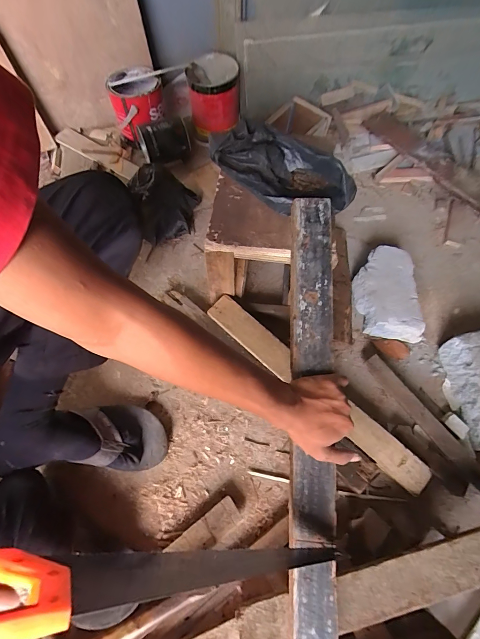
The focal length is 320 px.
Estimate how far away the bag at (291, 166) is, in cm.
56.0
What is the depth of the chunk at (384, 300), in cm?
71.8
